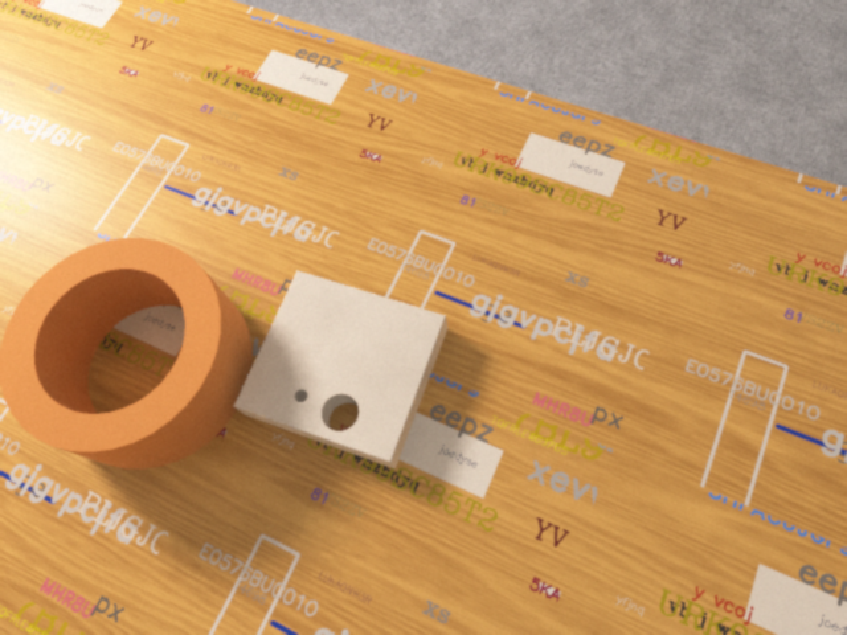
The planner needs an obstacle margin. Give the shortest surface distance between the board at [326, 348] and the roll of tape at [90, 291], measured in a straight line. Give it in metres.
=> 0.005
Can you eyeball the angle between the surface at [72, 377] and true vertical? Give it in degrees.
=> 0
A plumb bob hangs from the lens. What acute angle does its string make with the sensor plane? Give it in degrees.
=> 67
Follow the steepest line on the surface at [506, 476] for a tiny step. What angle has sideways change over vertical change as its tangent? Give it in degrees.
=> 90
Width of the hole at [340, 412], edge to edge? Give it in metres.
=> 0.019
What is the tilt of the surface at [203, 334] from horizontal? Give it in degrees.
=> 0
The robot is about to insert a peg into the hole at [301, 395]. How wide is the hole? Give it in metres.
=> 0.007
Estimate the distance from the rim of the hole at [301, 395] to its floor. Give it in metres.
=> 0.006
